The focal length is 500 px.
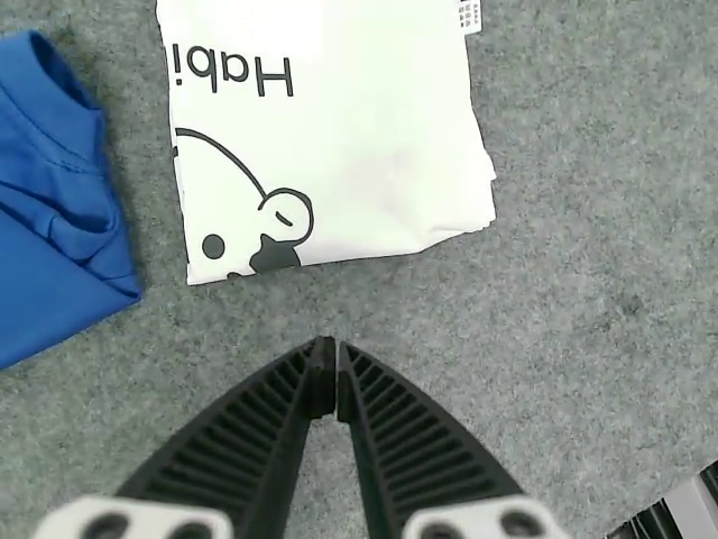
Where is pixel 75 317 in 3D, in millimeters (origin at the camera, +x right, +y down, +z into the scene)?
(-125, 20, 215)

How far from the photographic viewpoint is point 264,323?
24.3 cm

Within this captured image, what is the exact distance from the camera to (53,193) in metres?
0.212

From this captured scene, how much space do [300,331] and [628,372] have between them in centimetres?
18.2

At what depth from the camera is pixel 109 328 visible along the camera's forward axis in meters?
0.229

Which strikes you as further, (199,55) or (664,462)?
(664,462)

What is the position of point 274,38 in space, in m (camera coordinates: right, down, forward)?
(-0.045, -0.109, 0.239)

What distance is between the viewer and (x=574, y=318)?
276mm

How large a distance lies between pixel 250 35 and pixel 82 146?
0.089 m

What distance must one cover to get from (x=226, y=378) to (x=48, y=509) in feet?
0.302

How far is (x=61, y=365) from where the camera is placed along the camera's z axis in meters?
0.224

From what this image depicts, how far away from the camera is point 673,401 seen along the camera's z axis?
284 mm

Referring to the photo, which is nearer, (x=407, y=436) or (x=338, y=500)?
(x=407, y=436)

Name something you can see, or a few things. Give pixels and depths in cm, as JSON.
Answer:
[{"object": "white shirt", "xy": [325, 135], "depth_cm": 24.1}]

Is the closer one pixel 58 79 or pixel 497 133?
pixel 58 79

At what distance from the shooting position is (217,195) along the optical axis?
22.7 cm

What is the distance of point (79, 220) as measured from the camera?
0.705ft

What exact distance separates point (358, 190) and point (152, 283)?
10.5 cm
